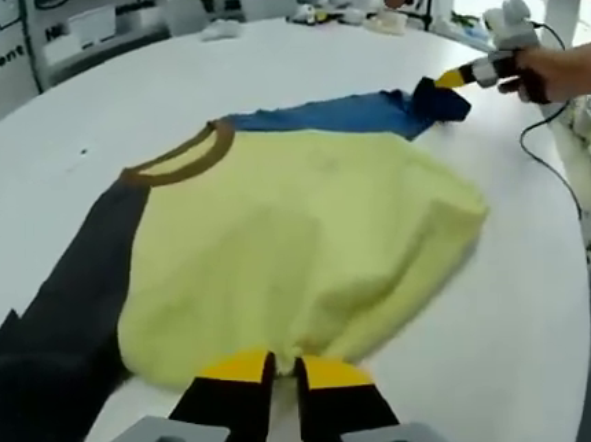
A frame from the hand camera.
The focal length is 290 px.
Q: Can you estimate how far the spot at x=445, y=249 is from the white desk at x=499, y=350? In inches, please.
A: 3.4 inches
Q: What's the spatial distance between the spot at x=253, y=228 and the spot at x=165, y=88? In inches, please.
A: 15.2 inches
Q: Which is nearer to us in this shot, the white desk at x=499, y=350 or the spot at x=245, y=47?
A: The white desk at x=499, y=350
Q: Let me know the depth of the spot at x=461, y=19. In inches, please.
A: 103.2 inches
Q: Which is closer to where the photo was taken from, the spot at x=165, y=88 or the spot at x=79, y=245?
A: The spot at x=79, y=245
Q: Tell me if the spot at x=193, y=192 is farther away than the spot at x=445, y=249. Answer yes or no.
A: Yes
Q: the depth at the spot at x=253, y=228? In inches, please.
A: 8.4 inches
